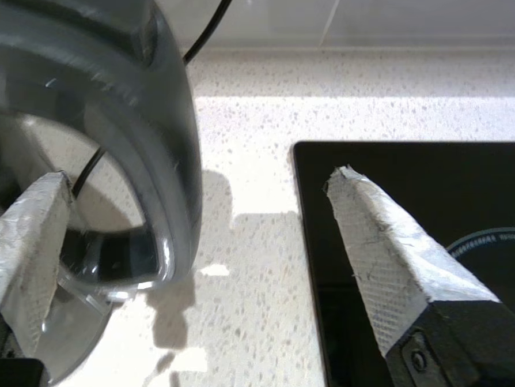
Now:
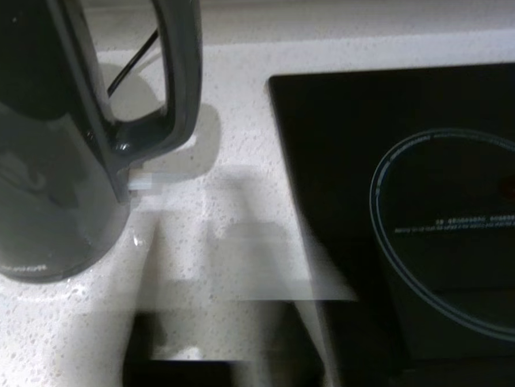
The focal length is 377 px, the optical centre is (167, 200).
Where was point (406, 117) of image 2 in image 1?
[463, 206]
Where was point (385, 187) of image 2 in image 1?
hidden
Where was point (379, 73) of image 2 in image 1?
[429, 144]
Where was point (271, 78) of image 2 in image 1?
[297, 143]
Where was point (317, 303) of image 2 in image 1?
out of view
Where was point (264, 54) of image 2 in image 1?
[290, 111]
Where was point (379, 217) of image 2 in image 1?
hidden
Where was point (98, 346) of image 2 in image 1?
out of view
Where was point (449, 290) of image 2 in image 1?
out of view
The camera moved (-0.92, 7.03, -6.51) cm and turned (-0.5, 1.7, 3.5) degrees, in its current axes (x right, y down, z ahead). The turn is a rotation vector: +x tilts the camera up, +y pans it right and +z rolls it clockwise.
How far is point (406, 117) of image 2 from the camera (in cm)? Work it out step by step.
Match in image 1: (463, 206)
Lens distortion: small
With the camera's turn undone = (463, 206) rotated by (0.5, -1.7, -3.5) degrees = (445, 185)
Parallax in y = 185 - 117 = 68 px
Pixels from centre = 185 - 200 = -15 px
Depth = (focal length * move down - pixels from centre * move ahead) / parallax = (377 * 7.03 - (-15) * (-6.51)) / 68 = (2650.31 - 97.65) / 68 = 2552.66 / 68 = 37.5 cm
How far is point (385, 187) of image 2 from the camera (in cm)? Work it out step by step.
Match in image 1: hidden, so can't triangulate
Depth ≈ 33.8 cm
